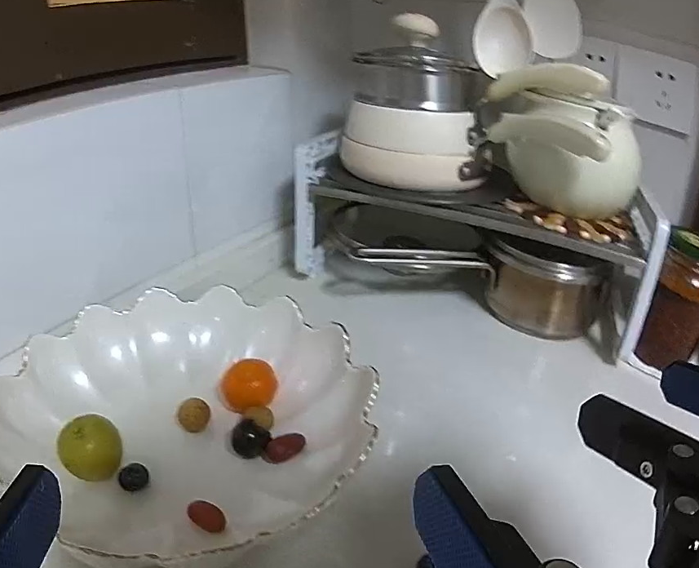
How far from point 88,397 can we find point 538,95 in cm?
52.0

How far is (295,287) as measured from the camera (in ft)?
1.982

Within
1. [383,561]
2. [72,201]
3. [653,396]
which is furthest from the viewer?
[653,396]

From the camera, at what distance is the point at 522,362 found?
0.496 m

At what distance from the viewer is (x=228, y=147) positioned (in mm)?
527

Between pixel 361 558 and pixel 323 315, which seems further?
pixel 323 315

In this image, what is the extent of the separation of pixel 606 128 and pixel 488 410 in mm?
303

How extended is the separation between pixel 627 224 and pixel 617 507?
31.3 centimetres

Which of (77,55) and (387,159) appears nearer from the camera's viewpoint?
(77,55)

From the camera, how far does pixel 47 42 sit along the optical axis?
361 millimetres

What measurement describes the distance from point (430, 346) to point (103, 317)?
1.050 ft

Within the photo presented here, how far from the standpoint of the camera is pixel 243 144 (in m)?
0.546

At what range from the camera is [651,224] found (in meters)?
0.438

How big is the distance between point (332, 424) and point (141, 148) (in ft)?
0.975

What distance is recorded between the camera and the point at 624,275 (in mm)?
610

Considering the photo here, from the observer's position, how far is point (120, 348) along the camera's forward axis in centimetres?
40.5

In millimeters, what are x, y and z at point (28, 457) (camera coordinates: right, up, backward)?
(-221, -121, -282)

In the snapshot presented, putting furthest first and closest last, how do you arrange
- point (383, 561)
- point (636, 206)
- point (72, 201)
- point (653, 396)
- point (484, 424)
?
point (636, 206)
point (653, 396)
point (484, 424)
point (72, 201)
point (383, 561)

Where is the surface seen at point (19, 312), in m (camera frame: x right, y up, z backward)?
(-0.269, -0.020, -0.348)

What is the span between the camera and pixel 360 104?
0.529 meters

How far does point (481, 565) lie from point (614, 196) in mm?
499

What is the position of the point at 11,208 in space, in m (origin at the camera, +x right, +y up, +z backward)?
(-0.256, 0.065, -0.320)

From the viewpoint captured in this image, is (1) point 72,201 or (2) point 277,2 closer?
(1) point 72,201
